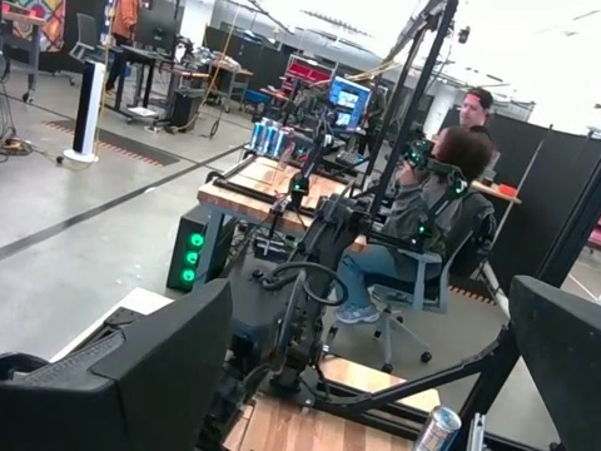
Along the camera's viewing axis, the surface at [154, 269] is 8.9 feet out.
Along the camera's viewing axis, the surface at [170, 109] is 18.3 feet out.
The picture puts the surface at [185, 80] at a depth of 18.1 feet.
